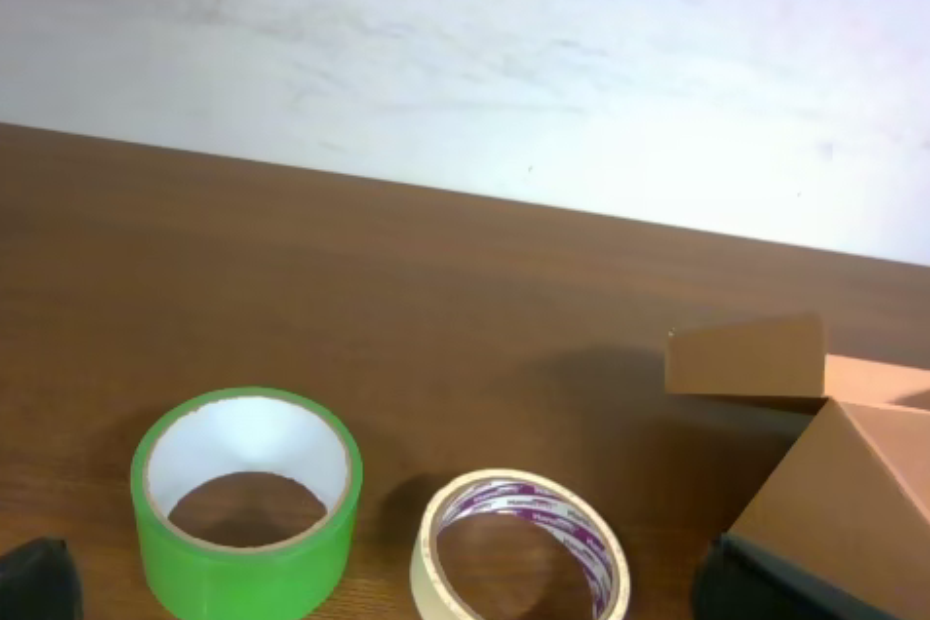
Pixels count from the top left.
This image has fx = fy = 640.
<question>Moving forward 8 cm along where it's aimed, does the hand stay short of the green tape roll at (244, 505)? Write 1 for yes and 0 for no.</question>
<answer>1</answer>
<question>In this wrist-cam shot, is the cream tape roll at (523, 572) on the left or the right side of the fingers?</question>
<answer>Right for the cream tape roll at (523, 572).</answer>
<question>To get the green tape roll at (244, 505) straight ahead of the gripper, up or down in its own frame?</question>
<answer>For pointing at the green tape roll at (244, 505), the required vertical shift in the end effector's frame is down.</answer>
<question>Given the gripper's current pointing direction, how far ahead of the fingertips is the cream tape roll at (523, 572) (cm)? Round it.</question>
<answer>Still 14 cm.</answer>
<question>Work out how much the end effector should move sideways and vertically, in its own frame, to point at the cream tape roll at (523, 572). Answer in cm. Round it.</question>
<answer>Move the gripper 6 cm to the right and 15 cm down.</answer>
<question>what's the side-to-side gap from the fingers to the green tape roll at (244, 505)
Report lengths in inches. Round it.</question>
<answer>Just about 3 in to the left.</answer>
